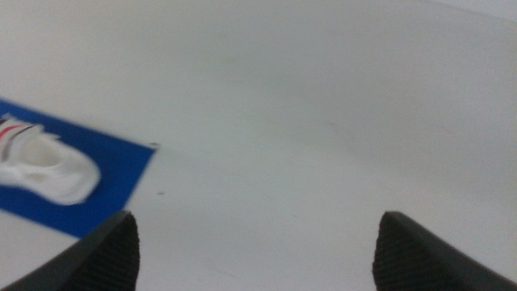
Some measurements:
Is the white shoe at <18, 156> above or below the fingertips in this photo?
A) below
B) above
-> B
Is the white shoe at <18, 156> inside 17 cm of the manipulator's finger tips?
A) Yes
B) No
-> B
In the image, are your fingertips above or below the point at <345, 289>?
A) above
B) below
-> A
